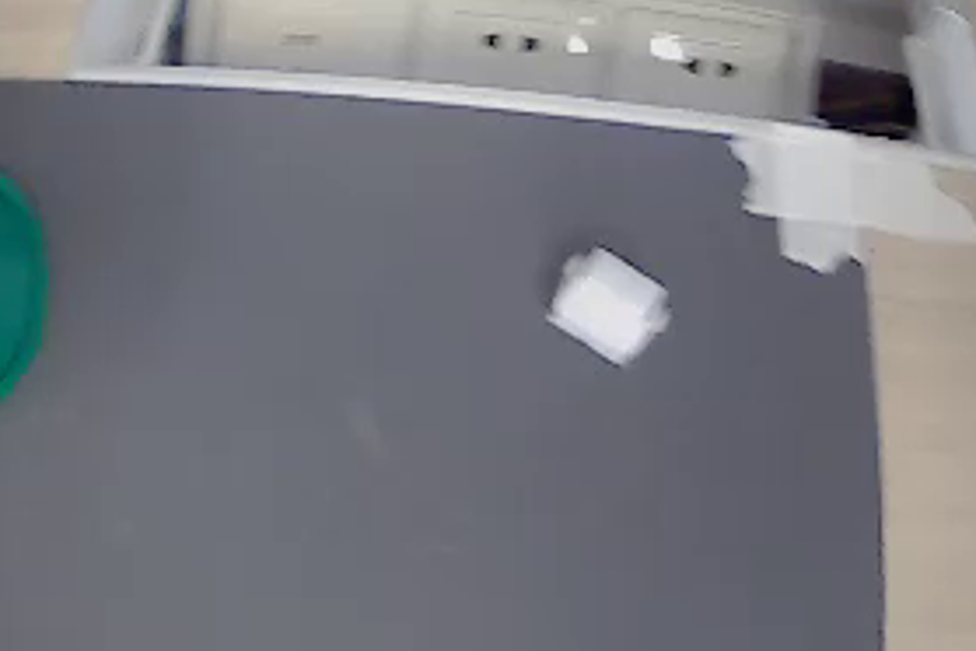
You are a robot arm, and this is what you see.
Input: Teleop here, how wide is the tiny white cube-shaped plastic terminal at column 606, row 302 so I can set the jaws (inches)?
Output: Best guess: 1.2 in.
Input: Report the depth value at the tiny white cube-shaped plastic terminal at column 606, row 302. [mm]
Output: The tiny white cube-shaped plastic terminal at column 606, row 302 sits about 289 mm away.
